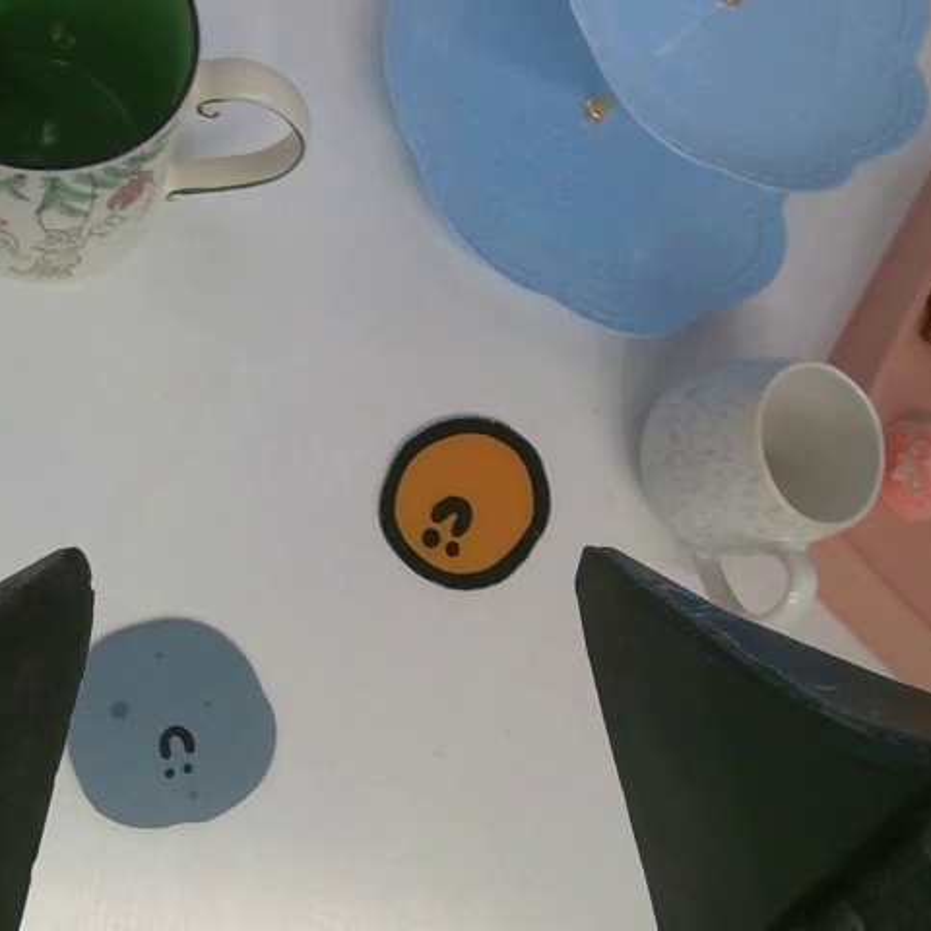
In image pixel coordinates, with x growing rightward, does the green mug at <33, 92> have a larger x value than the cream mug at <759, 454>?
no
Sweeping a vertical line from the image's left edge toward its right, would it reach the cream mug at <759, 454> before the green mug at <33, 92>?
no
